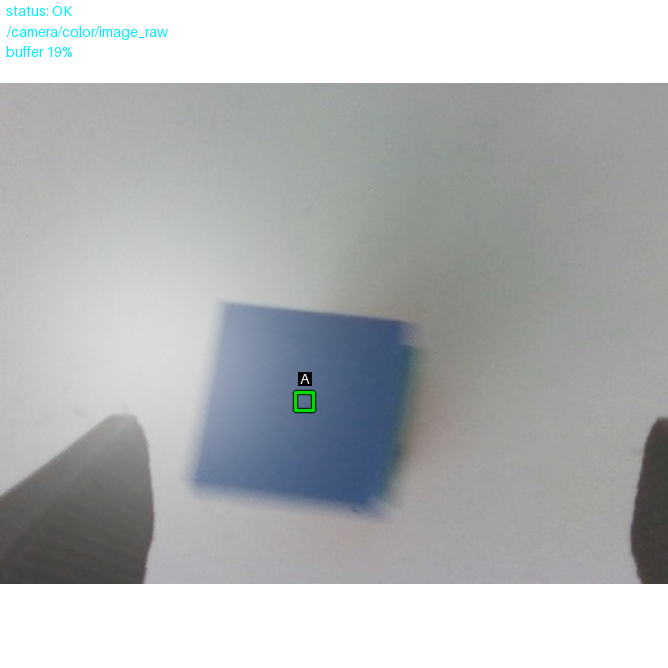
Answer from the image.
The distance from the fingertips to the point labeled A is 10.3 cm.
